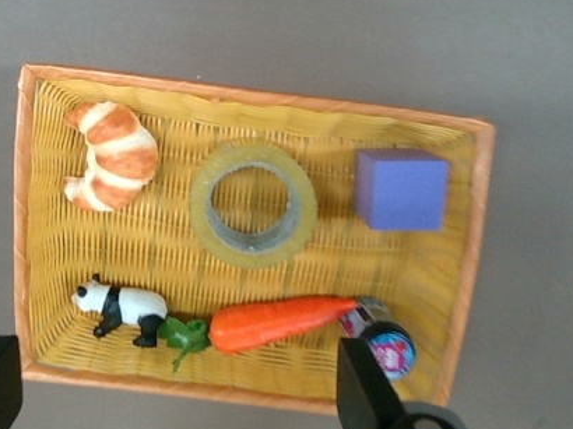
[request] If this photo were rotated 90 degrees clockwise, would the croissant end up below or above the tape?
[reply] above
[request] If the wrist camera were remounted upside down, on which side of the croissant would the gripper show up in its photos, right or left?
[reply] left
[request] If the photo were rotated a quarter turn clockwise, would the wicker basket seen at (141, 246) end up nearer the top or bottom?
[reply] top
